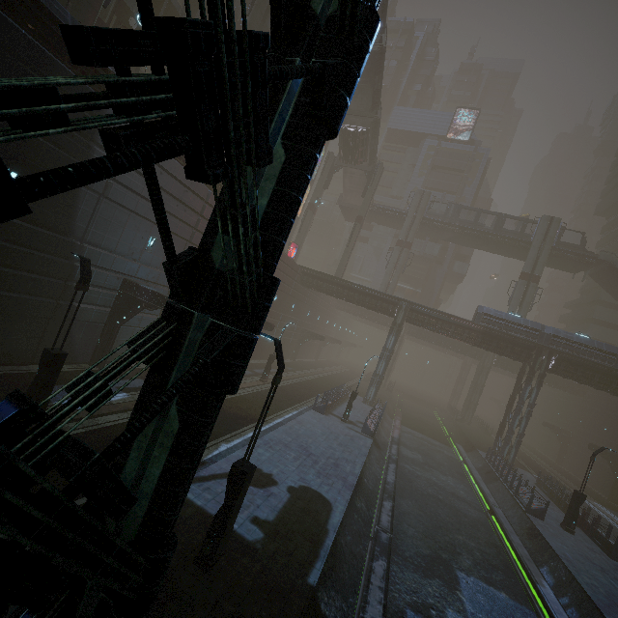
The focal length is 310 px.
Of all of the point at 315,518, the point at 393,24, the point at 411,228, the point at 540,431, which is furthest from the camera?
the point at 393,24

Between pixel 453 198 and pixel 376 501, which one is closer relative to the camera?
pixel 376 501

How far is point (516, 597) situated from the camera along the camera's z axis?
1259 cm

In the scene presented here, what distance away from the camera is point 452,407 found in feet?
175

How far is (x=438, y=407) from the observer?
57.3 meters

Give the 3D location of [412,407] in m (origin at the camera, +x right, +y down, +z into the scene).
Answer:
(17.66, 16.67, 52.56)

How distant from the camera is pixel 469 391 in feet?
167

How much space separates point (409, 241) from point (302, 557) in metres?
42.5

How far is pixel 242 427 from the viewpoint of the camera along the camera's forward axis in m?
16.0

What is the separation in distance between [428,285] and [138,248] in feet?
167

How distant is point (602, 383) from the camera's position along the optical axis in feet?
92.0

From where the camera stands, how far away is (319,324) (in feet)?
173

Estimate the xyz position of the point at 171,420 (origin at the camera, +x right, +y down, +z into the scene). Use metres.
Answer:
(-1.42, 1.15, 3.20)

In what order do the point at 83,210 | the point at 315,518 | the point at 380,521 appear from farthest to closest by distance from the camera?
the point at 83,210
the point at 380,521
the point at 315,518

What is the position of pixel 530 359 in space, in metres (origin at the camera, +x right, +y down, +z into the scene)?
(22.00, 5.03, 30.67)

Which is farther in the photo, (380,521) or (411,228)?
(411,228)

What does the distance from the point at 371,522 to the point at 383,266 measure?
166 feet

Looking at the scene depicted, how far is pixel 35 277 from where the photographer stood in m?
12.8

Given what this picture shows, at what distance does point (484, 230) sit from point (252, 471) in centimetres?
4766

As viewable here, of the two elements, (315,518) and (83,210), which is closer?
(315,518)

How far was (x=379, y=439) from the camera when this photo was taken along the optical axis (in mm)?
25016

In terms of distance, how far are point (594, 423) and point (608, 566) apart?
32486 millimetres

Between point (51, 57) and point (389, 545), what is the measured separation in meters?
21.6
